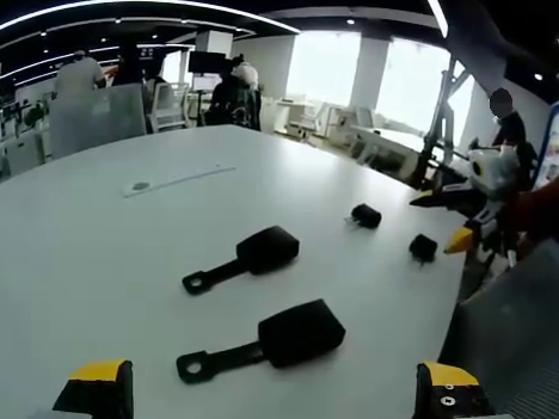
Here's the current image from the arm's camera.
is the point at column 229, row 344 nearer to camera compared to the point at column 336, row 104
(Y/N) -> Y
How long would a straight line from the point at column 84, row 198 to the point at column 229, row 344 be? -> 0.455 metres
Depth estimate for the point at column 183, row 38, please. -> 5.296 metres
